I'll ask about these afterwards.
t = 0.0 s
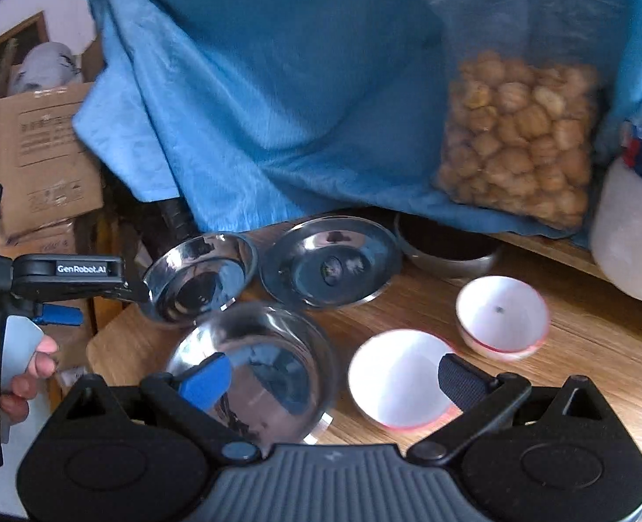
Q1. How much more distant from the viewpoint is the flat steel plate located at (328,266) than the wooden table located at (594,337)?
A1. 6.1 inches

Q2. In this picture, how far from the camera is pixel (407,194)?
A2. 14.8 inches

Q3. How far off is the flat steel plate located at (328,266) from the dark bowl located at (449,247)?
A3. 6.0 inches

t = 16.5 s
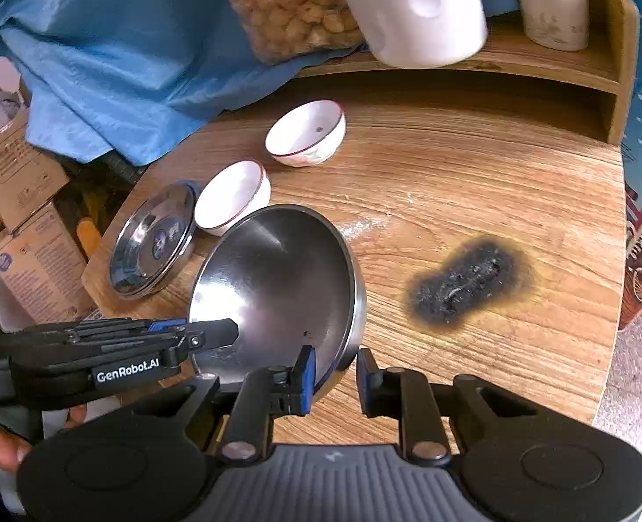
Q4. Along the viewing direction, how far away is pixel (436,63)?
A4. 8.5 inches

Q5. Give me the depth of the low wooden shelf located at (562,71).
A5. 6.7 inches

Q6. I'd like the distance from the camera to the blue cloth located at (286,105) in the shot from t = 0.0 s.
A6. 16.9 inches

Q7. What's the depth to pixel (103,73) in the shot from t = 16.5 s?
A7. 15.9 inches

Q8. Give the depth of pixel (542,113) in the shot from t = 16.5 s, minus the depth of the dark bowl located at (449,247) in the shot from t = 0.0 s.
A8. -5.5 inches

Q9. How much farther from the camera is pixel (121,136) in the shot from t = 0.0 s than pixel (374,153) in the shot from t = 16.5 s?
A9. 2.0 inches

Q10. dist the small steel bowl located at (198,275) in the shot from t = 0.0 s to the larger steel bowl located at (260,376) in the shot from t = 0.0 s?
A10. 7.3 inches

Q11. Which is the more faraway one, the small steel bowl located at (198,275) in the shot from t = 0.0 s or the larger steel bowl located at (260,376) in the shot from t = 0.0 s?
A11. The small steel bowl

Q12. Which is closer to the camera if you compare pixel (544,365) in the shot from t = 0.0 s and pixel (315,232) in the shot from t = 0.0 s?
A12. Pixel (544,365) in the shot from t = 0.0 s

